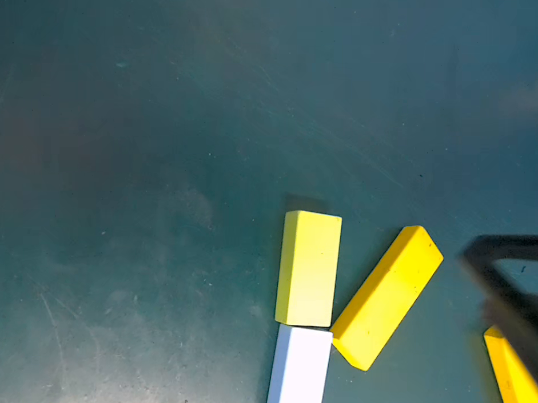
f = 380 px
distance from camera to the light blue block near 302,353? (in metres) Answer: around 0.215 metres
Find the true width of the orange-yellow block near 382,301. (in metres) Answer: around 0.033 metres
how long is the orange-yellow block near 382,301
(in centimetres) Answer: around 8.9 centimetres
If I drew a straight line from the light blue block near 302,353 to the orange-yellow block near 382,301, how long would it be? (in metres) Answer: around 0.060 metres
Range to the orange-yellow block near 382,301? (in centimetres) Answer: around 23.2 centimetres
